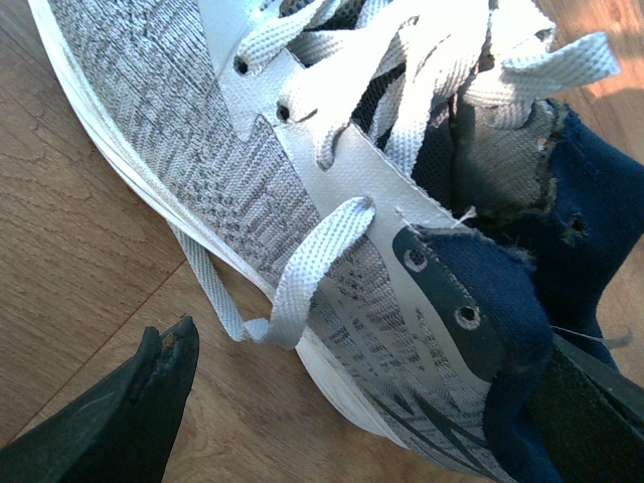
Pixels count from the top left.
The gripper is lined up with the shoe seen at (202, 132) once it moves 0.04 m left and 0.04 m up.
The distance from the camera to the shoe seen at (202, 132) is 0.10 m.
